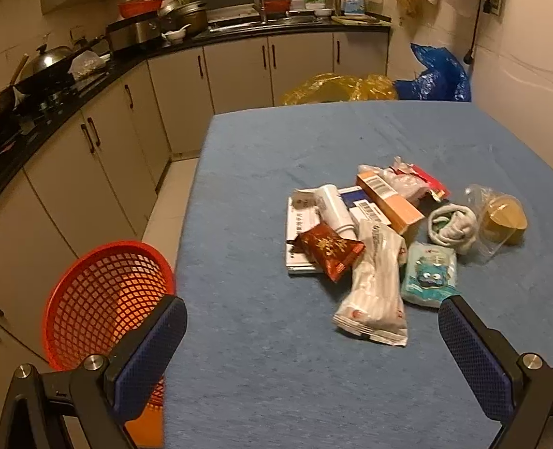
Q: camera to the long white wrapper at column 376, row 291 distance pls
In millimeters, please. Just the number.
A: 266
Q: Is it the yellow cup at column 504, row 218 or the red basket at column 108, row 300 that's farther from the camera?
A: red basket
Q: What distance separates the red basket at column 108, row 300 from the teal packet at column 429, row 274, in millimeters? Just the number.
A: 450
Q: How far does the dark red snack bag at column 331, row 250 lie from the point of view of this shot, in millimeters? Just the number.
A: 290
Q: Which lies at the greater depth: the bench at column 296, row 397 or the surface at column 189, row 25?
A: surface at column 189, row 25
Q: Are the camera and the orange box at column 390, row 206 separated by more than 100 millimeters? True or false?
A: true
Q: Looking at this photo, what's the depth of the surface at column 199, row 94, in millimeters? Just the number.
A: 1645
